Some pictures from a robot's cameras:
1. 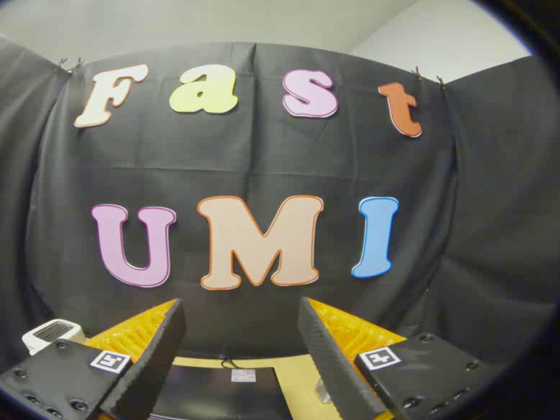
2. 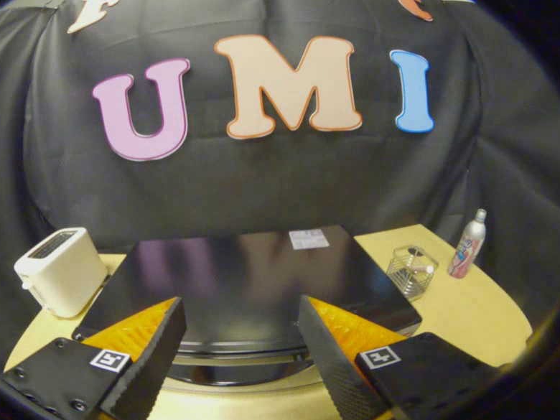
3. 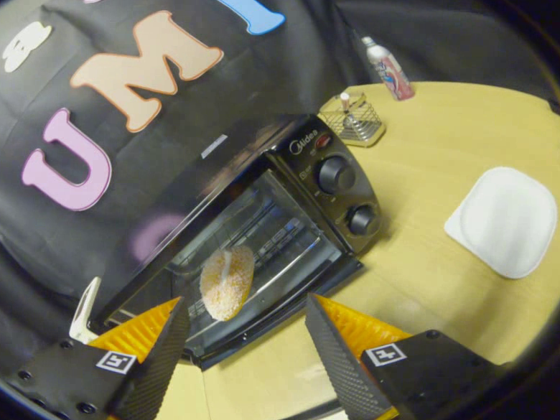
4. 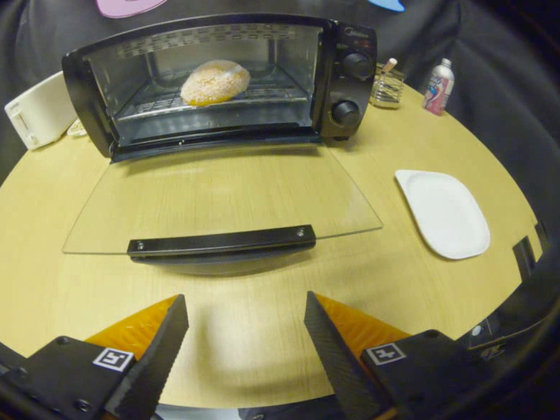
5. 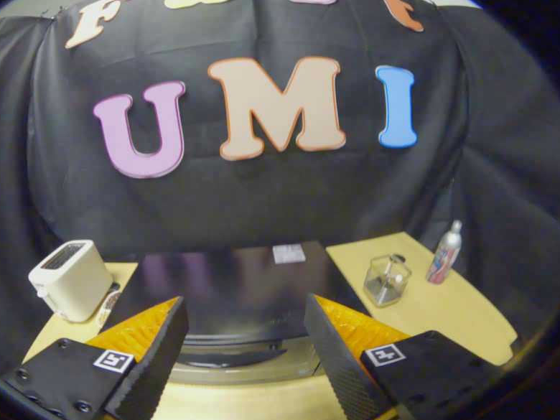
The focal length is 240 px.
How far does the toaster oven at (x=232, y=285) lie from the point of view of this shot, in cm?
30.8 cm
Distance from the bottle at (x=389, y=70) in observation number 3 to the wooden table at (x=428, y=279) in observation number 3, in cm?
49.7 cm
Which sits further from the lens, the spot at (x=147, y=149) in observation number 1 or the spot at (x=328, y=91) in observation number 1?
the spot at (x=328, y=91) in observation number 1
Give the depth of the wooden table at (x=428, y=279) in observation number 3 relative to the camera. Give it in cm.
20.7 cm
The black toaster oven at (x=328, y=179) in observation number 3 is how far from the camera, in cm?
19.2 cm
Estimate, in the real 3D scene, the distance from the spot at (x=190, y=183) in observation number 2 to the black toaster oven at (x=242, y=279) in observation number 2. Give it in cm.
43.2 cm
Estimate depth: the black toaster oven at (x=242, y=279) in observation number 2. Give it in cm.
24.1 cm
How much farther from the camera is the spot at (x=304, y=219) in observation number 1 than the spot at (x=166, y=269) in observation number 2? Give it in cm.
43.3 cm
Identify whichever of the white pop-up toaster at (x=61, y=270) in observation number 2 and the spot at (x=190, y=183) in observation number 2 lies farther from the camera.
the spot at (x=190, y=183) in observation number 2
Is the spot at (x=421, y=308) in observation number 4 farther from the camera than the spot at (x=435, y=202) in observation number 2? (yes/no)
no
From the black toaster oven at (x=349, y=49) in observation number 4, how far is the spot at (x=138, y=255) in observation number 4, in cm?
31.1 cm
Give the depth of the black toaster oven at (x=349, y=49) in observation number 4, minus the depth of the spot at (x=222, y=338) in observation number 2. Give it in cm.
2.5 cm
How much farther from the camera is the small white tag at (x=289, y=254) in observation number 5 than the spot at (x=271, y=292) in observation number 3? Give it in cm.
12.4 cm
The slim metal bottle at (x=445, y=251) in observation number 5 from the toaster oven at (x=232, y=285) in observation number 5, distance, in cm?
52.3 cm
